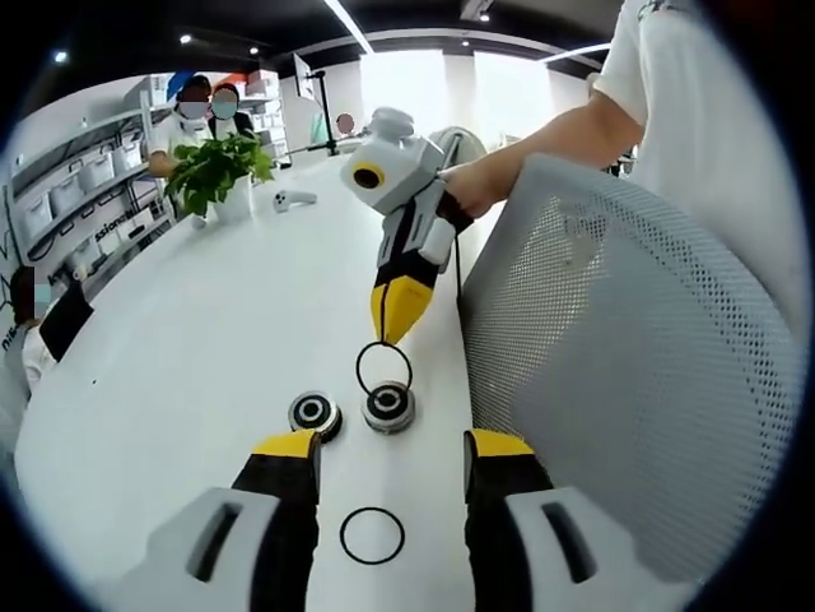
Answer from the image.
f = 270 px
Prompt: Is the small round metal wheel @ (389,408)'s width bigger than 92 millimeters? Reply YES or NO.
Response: NO

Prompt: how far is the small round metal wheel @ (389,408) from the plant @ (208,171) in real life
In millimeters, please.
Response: 790 millimeters

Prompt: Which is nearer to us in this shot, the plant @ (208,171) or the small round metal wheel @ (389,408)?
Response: The small round metal wheel

